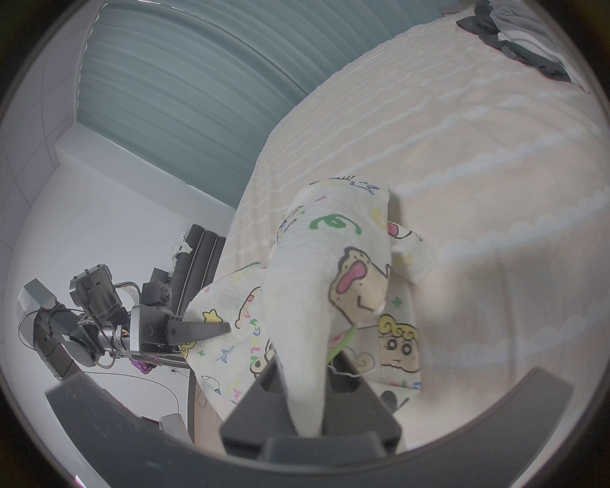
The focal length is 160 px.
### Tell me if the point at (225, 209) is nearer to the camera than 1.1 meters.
no

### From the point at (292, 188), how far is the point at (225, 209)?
2.056 meters

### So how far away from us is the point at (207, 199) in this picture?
1.915 meters

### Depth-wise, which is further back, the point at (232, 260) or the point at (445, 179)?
the point at (232, 260)

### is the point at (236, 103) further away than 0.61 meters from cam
yes

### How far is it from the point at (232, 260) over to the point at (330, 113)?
0.522 meters

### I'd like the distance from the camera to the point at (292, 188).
0.352 meters

